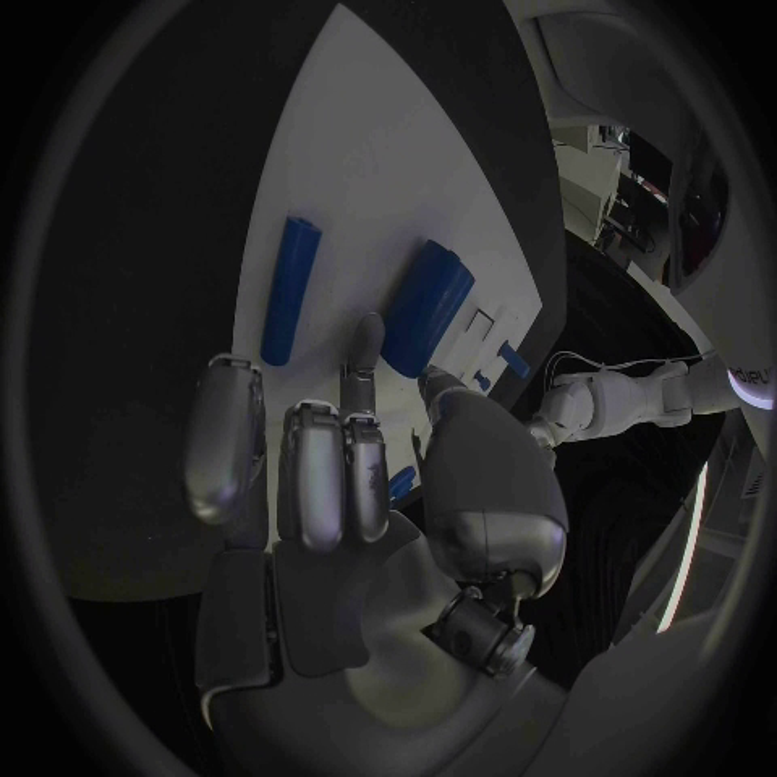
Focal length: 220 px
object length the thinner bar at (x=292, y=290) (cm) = 4.9
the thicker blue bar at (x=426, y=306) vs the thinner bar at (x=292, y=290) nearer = thinner bar
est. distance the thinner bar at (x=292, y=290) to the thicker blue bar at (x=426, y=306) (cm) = 6.5
